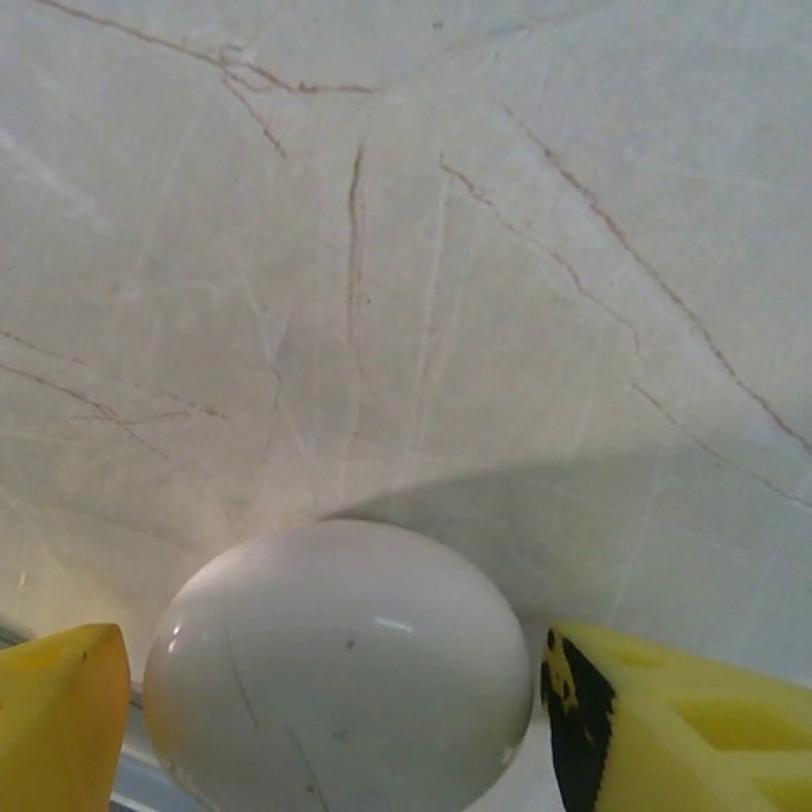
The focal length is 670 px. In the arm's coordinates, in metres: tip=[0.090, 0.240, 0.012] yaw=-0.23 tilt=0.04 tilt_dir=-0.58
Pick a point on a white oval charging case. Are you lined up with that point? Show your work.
White oval charging case: at (340, 669)
Going straight down, the gripper lands at: (334, 659)
Offset right in the image ~ 0.000 m
Offset up in the image ~ 0.011 m
Image right, in the arm's axes = (cos(yaw), sin(yaw)) = (cos(-0.23), sin(-0.23)) = (0.974, -0.228)
Image up, in the arm's axes = (-sin(yaw), cos(yaw)) = (0.228, 0.974)
Move = offset right * image right + offset up * image up = 0.000 * (0.974, -0.228) + 0.011 * (0.228, 0.974) = (0.003, 0.011) m
Goal = tip + move = (0.090, 0.240) + (0.003, 0.011) = (0.093, 0.251) m
Distance to move = sqrt(0.003**2 + 0.011**2) = 0.011 m
Lined up (within 0.02 m)? 0.011 < 0.02, so yes
